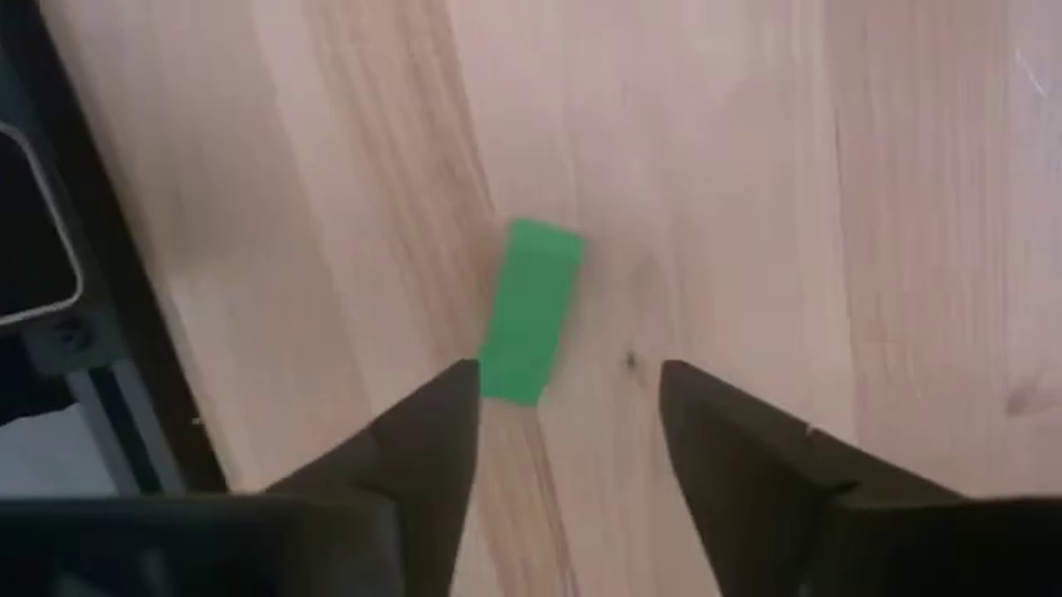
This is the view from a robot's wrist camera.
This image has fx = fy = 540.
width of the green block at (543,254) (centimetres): 1.9
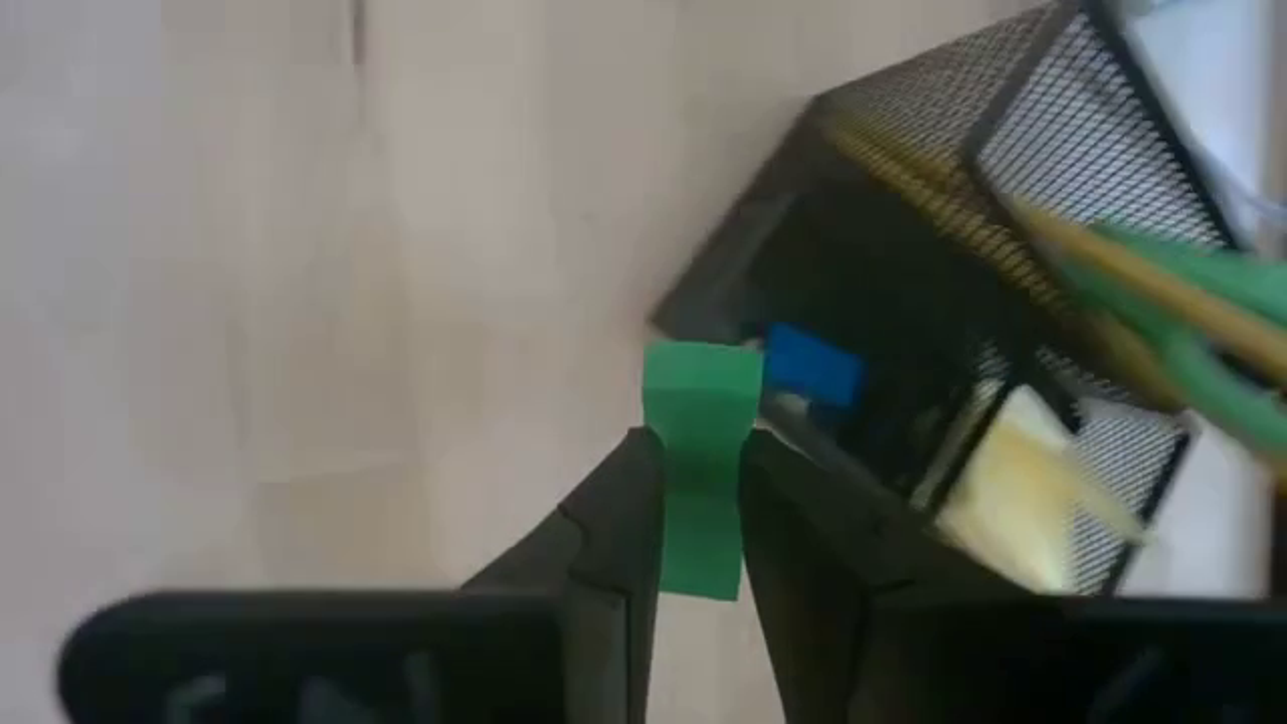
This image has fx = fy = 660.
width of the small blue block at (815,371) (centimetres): 2.0
